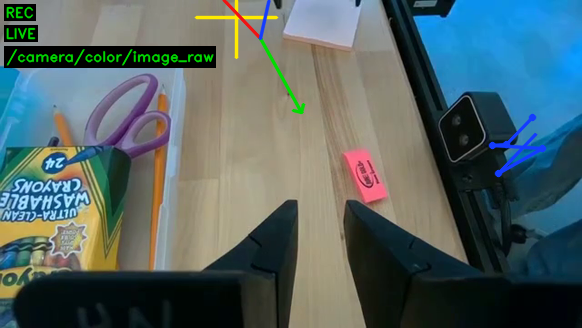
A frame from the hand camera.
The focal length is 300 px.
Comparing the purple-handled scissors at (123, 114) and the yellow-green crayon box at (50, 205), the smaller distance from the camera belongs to the yellow-green crayon box.
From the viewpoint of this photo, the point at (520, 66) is one hundred thirty-three centimetres away.
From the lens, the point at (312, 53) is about thirty-one centimetres away.
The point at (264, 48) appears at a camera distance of thirty-one centimetres.
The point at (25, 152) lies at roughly twenty centimetres from the camera.
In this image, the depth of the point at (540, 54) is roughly one hundred thirty-six centimetres.
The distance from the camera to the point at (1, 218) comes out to eighteen centimetres.
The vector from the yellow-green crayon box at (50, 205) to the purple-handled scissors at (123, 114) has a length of eleven centimetres.
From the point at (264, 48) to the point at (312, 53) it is five centimetres.
